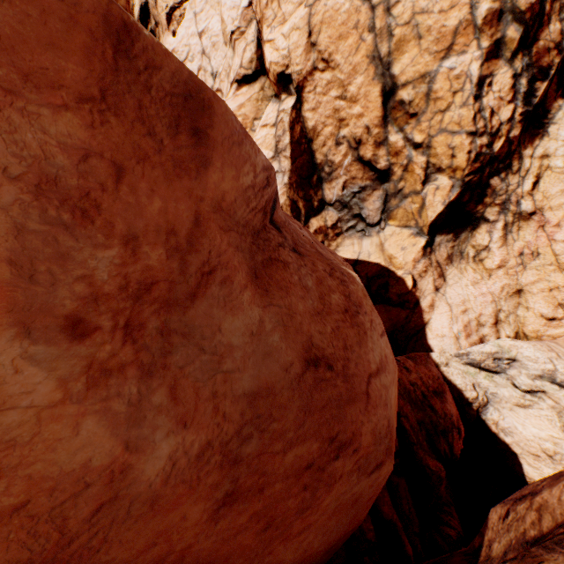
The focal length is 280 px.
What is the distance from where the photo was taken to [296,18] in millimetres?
16656

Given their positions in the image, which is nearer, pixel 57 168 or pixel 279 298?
pixel 57 168

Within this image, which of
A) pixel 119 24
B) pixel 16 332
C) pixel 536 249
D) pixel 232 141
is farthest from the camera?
pixel 536 249

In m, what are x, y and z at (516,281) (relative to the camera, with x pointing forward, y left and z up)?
(16.11, -13.42, 0.03)

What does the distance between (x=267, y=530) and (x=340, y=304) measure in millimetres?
2837

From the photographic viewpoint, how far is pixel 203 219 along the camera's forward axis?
7.70 feet

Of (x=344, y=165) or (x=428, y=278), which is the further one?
(x=344, y=165)

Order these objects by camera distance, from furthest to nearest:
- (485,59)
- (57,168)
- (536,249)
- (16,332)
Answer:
(536,249), (485,59), (57,168), (16,332)

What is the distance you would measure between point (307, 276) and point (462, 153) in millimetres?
15506

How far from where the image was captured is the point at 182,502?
6.66 ft

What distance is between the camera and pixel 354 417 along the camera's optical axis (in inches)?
133

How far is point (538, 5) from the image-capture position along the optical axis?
12578 millimetres

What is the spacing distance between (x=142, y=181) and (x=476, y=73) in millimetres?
18230

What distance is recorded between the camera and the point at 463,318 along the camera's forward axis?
16094mm

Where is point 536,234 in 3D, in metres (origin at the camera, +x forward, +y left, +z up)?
(15.80, -14.24, 2.64)

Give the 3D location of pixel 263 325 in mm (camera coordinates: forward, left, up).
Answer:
(2857, 183, -442)

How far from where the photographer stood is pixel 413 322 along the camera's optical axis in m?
16.2

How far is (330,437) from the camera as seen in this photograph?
307cm

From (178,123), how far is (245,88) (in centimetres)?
2482

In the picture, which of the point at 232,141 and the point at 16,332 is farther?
the point at 232,141

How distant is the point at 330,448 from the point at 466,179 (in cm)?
1712

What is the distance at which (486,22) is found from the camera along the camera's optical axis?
13.1 meters

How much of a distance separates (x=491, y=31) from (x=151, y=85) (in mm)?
18797
